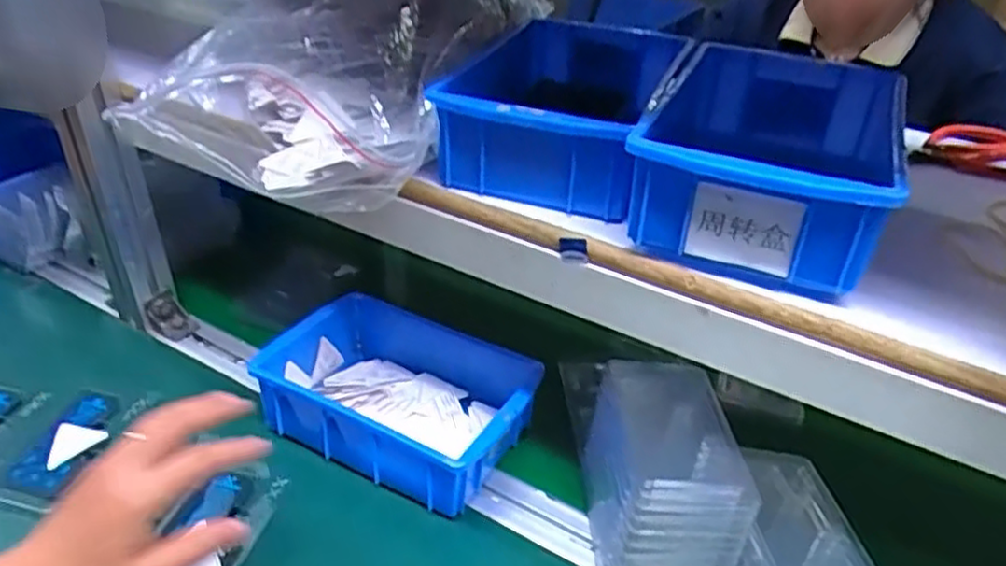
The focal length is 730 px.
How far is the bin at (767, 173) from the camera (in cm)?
44.1
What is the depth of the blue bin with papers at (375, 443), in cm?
59.7
